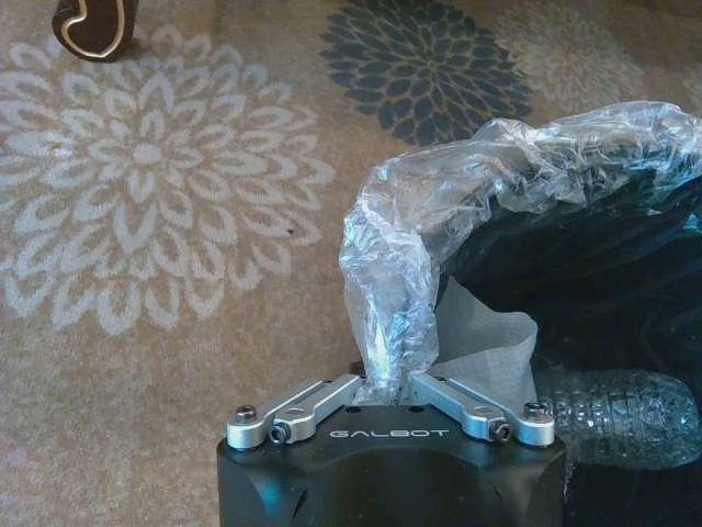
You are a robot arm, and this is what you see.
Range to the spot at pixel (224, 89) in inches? 23in
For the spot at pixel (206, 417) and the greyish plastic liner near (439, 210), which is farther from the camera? The spot at pixel (206, 417)
